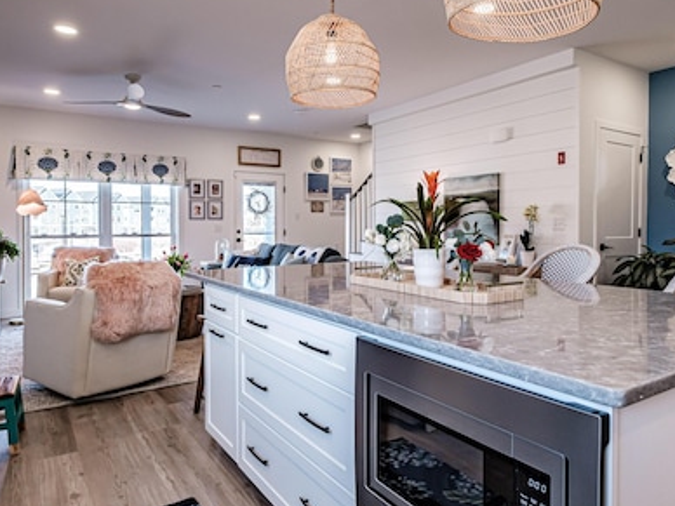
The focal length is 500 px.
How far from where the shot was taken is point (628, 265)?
4718mm

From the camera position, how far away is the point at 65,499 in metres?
2.23

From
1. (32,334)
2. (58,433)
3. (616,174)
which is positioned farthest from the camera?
(616,174)

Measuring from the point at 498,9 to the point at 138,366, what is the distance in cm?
314

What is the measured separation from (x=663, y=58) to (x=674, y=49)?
255 millimetres

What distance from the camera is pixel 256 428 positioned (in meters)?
2.14

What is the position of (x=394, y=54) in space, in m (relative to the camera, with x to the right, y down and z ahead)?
(0.53, -1.86, 4.62)

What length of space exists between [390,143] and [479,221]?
6.42 feet

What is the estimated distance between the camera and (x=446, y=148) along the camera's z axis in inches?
234

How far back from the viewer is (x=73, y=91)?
5805 millimetres

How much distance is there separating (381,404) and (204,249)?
7.07 metres

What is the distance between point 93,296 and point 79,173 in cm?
444

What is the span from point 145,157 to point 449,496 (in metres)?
7.23

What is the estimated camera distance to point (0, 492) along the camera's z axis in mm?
2280

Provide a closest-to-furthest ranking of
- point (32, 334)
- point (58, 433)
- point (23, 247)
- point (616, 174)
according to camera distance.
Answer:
point (58, 433) < point (32, 334) < point (616, 174) < point (23, 247)

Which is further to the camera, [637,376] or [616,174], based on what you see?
[616,174]

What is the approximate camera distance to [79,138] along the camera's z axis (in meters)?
6.95

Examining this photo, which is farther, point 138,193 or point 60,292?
point 138,193

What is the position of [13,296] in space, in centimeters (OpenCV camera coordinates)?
(-431, 57, 665)

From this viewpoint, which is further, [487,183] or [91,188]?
[91,188]

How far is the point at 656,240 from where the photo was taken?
17.2 ft

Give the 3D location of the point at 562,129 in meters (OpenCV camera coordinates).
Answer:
(2.11, -1.17, 4.67)

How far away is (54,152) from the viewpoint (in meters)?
6.72
